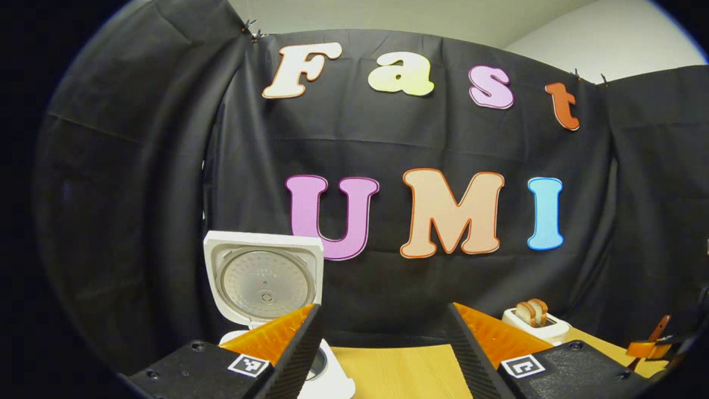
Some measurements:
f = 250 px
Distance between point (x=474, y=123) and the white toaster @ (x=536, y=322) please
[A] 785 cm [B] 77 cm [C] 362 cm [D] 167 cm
[B] 77 cm
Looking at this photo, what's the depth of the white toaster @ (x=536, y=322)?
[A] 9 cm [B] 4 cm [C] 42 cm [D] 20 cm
[C] 42 cm
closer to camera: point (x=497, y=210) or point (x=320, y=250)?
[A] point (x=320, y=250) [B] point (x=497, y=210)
[A] point (x=320, y=250)
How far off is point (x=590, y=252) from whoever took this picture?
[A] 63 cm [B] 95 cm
[A] 63 cm
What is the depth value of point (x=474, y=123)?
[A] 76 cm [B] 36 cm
[A] 76 cm
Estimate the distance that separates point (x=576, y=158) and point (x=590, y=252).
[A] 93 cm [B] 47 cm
[B] 47 cm
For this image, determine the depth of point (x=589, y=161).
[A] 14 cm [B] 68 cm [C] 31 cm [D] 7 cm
[B] 68 cm
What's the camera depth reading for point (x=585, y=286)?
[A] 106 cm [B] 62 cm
[B] 62 cm
